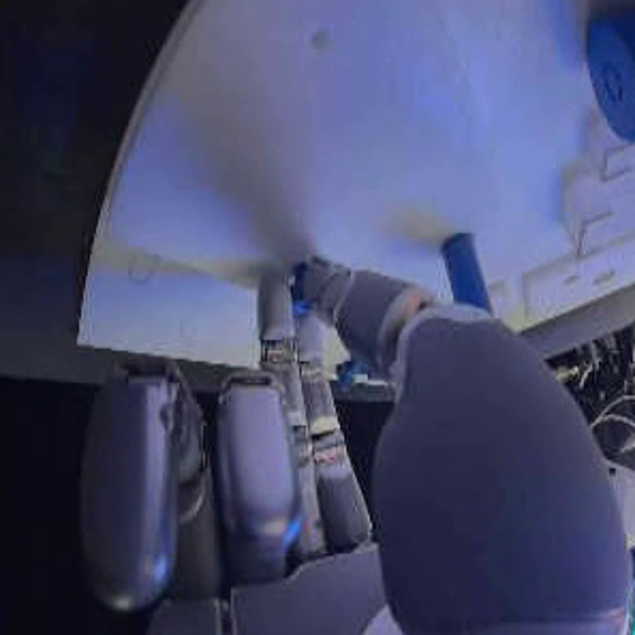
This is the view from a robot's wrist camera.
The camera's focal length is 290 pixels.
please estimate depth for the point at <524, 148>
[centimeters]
~8.6cm
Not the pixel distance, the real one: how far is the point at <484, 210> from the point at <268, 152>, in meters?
~0.095m
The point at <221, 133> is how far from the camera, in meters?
~0.078m
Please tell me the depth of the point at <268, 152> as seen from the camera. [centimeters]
~8.6cm
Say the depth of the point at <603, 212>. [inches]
~3.7in
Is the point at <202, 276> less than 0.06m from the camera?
no
